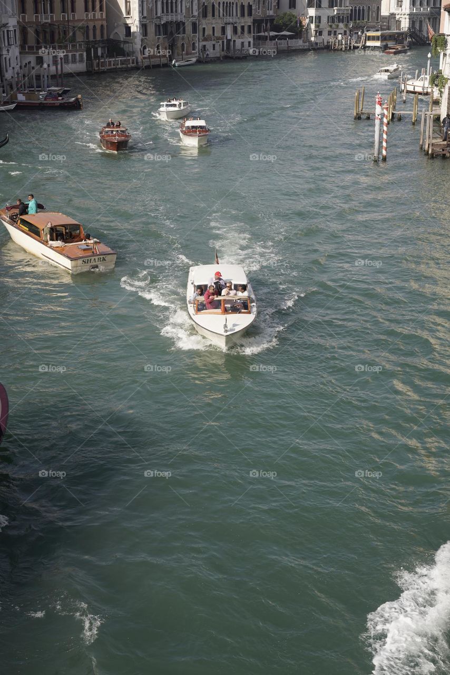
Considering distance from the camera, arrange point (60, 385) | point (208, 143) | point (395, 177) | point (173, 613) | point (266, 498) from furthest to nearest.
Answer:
point (208, 143), point (395, 177), point (60, 385), point (266, 498), point (173, 613)

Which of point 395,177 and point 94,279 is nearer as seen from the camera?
point 94,279

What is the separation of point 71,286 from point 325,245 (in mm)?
11770

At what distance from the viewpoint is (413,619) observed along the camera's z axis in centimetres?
1602

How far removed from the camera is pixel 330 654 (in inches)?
607

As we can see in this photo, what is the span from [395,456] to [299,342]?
6.87 meters

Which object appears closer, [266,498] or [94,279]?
[266,498]

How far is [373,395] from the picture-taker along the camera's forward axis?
24156 millimetres

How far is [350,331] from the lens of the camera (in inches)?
1115

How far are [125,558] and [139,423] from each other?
18.2ft

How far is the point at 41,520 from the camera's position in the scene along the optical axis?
61.5ft

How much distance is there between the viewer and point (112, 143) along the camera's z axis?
2157 inches

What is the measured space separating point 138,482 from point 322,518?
4532 mm

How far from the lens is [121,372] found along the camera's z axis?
25.3m

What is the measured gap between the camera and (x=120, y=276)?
108 feet

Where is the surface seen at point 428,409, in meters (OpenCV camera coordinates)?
(5.76, 2.04, 23.48)

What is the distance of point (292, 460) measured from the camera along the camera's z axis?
21.1m

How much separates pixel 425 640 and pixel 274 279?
1889 centimetres

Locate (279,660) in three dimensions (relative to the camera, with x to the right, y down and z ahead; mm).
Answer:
(993, 5936, 15242)

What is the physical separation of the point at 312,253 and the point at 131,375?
529 inches

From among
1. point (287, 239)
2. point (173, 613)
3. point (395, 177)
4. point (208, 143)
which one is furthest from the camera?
point (208, 143)

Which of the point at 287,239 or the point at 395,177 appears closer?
the point at 287,239

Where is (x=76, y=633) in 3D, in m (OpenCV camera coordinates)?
(-2.81, 5.58, 15.66)
